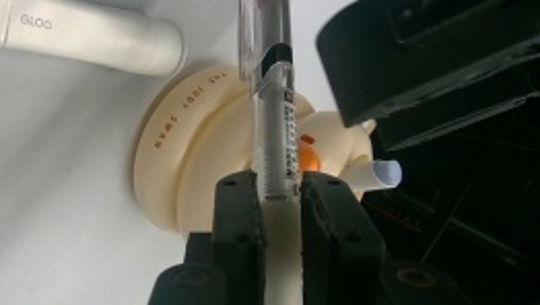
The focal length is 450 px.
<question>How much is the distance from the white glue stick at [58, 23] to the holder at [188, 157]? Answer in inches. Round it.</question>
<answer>3 inches.</answer>
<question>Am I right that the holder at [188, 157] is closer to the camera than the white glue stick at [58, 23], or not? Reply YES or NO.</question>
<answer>NO.</answer>
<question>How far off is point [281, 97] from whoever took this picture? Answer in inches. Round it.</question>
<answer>4 inches.</answer>
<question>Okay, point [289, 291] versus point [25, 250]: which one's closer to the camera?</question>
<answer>Point [289, 291].</answer>
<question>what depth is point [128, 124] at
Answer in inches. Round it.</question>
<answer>9 inches.</answer>
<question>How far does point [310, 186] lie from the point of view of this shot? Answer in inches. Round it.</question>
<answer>4 inches.</answer>
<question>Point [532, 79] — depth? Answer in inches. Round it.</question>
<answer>5 inches.</answer>
